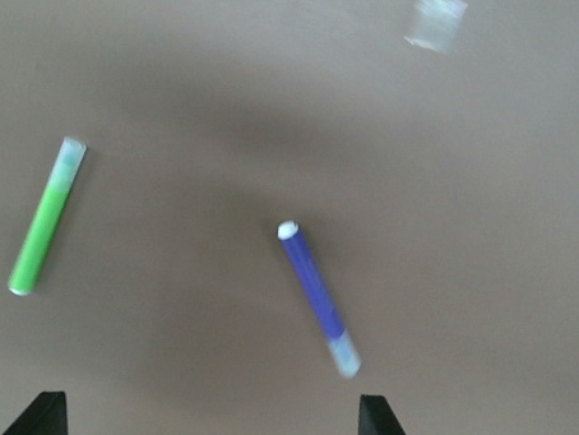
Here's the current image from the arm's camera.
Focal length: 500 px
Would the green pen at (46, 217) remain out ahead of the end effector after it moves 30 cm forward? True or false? False
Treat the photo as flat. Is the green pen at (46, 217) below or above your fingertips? Above
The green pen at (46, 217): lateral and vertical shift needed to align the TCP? Left by 13.6 cm; up by 4.6 cm
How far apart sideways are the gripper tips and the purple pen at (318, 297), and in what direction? Right by 6.2 cm
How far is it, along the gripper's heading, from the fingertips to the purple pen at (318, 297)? 19.4 cm
